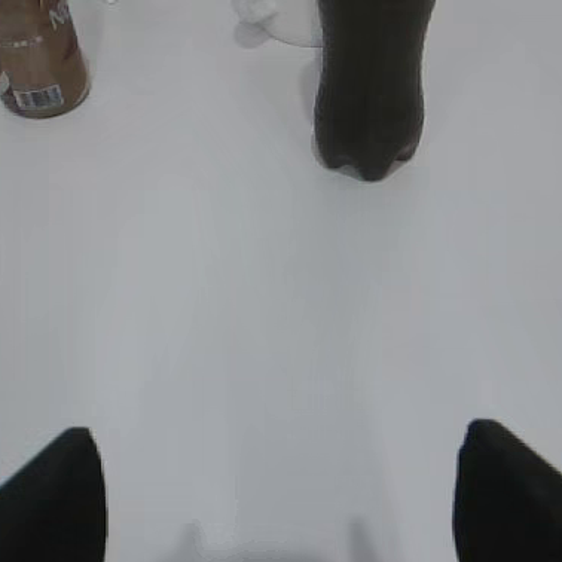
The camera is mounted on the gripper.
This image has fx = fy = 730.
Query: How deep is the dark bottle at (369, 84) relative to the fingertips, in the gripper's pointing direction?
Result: 10.4 inches
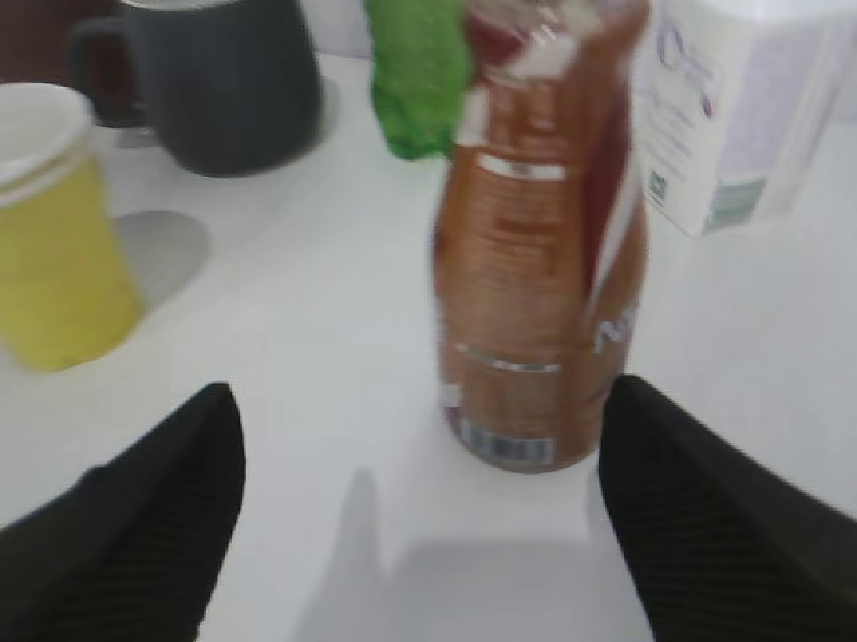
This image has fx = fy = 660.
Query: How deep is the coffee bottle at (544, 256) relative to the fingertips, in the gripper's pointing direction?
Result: 0.8 inches
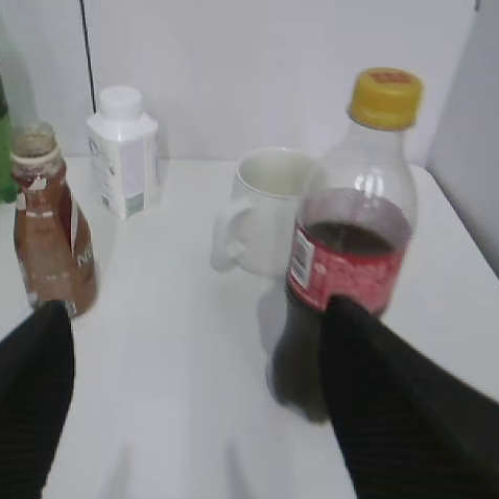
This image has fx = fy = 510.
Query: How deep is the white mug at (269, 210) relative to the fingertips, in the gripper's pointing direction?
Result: 10.7 inches
